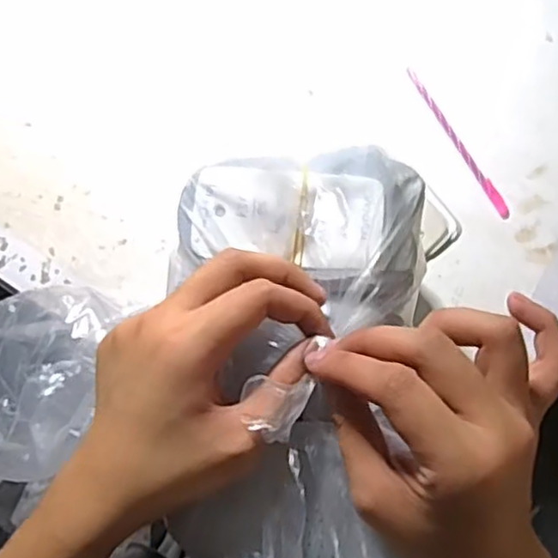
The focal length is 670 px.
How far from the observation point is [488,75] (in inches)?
26.12

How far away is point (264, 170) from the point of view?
0.369m

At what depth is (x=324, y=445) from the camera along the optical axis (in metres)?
0.336

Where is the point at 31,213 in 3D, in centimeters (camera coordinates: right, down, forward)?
(-24.6, -6.8, 66.6)

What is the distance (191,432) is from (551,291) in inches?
17.19

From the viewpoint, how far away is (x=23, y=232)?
66.2 cm

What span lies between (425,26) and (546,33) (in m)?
0.126

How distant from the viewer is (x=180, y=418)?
0.303 meters

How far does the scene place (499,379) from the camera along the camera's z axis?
0.300 metres

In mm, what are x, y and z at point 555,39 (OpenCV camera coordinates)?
(290, -253, 672)

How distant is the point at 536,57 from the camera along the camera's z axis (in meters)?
0.664

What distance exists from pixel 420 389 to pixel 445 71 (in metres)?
0.479

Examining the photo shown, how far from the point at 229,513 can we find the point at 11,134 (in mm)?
510

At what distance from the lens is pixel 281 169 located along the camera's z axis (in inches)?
14.45

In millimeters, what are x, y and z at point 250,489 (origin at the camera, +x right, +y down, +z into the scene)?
(-13, 99, 326)

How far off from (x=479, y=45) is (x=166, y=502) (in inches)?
22.19

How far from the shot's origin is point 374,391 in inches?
11.26
